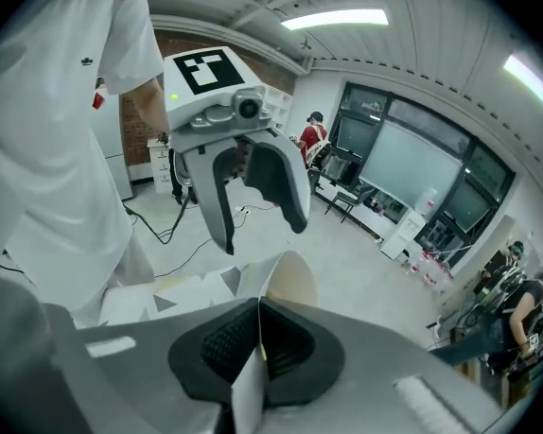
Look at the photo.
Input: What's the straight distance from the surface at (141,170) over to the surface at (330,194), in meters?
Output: 3.635
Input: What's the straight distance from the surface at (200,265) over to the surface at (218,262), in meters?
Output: 0.180
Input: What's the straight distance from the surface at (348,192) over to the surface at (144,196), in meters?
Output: 3.787
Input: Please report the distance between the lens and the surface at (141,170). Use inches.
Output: 73.3
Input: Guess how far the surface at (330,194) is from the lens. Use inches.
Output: 115.0
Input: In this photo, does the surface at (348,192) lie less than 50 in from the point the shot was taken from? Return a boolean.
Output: false
